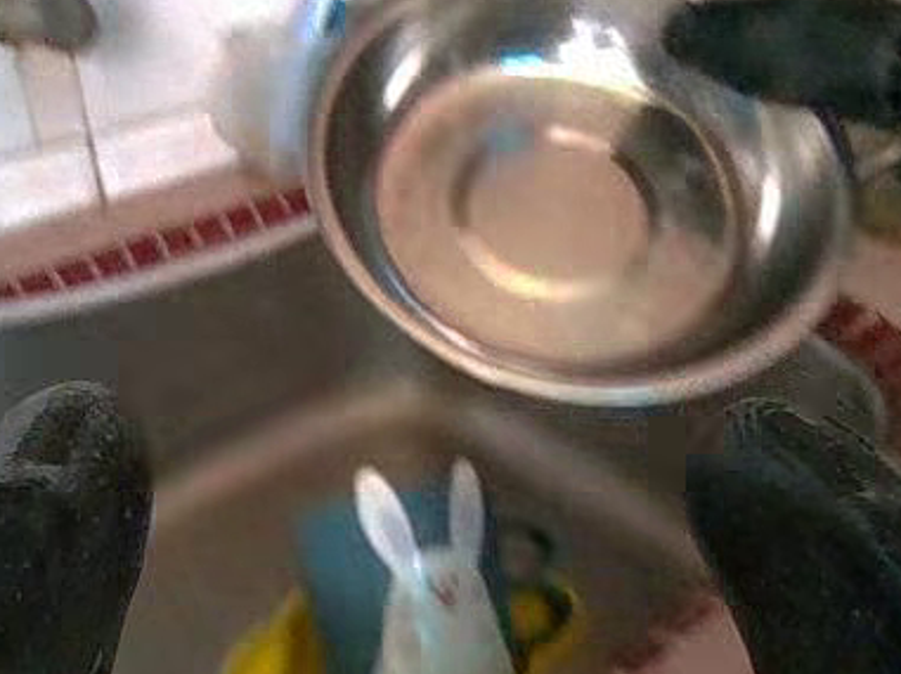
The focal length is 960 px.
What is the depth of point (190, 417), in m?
0.524
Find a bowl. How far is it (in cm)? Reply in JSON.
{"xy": [594, 225], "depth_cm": 28.5}
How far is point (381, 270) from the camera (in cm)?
25.7
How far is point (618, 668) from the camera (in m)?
0.245
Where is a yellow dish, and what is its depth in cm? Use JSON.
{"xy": [275, 668], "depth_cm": 38.4}
